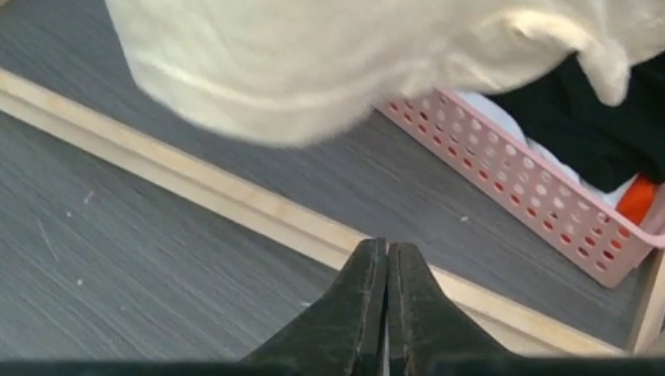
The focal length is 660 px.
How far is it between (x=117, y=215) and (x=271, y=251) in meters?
0.11

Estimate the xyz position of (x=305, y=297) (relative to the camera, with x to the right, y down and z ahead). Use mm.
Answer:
(-17, 73, 447)

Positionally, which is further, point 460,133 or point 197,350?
point 460,133

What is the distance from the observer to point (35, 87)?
1.623ft

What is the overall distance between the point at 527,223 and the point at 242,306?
209mm

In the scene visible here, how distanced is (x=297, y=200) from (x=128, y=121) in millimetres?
152

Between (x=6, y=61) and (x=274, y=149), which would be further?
(x=6, y=61)

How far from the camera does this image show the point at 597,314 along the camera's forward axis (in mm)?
437

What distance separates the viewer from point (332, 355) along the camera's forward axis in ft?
0.27

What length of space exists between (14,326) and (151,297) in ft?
0.28

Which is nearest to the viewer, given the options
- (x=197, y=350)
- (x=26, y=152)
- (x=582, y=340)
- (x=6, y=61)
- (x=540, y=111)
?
(x=582, y=340)

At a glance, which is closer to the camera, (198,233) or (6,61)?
(198,233)

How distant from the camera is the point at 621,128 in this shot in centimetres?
44.8

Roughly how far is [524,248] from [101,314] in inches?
11.45

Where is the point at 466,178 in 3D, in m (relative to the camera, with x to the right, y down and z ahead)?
(0.104, -0.007, 0.498)

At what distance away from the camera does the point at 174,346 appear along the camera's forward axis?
0.43m

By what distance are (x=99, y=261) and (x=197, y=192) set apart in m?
0.08

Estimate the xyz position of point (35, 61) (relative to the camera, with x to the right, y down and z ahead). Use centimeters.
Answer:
(-24.4, -10.5, 56.9)

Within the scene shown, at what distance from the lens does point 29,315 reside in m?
0.44

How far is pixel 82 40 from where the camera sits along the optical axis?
58.4cm

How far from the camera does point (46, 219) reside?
0.48 m

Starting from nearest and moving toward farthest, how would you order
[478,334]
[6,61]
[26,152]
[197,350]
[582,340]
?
1. [478,334]
2. [582,340]
3. [197,350]
4. [26,152]
5. [6,61]

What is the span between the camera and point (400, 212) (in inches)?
19.11
